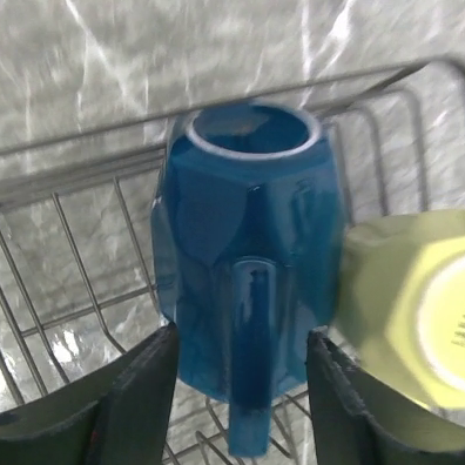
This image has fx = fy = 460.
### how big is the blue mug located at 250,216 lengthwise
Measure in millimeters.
Approx. 131 mm.

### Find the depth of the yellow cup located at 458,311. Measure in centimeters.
Approx. 14.8 cm.

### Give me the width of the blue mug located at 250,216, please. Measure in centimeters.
Approx. 7.1 cm.

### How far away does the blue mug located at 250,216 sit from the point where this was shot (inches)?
Approx. 5.8 in.

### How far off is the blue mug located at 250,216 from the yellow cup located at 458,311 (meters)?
Approx. 0.074 m.

